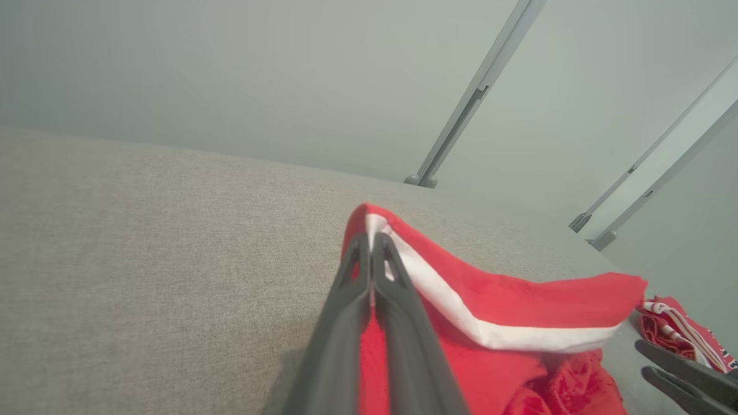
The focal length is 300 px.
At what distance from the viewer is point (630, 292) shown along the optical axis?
0.224 meters

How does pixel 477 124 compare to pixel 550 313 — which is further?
pixel 477 124

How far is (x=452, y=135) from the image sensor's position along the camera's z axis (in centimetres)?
73.5

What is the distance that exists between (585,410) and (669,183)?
1.305 m

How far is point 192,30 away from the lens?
0.416 metres

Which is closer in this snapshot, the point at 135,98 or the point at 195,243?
the point at 195,243

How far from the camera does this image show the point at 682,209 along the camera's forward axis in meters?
1.007

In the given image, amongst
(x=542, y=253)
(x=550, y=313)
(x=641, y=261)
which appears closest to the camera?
(x=550, y=313)

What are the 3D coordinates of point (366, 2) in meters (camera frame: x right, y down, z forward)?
(-0.004, -0.328, 0.476)

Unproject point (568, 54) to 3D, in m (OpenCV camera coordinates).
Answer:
(0.469, -0.361, 0.687)

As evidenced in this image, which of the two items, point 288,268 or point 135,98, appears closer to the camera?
point 288,268

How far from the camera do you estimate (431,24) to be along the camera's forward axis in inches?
21.07

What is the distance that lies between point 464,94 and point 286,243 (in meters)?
0.586

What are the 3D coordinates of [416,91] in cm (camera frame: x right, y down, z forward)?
(9.6, -23.8, 62.0)

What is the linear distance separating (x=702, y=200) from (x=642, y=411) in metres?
1.152

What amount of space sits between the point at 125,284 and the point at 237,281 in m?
0.055

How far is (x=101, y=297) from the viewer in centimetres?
14.9

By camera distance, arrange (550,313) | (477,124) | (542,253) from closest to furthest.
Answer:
(550,313), (542,253), (477,124)

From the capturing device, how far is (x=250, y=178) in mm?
278

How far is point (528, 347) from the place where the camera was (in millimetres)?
175

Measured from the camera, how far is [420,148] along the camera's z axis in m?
0.734

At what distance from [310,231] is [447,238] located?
15.7cm

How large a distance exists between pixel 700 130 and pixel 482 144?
0.881m
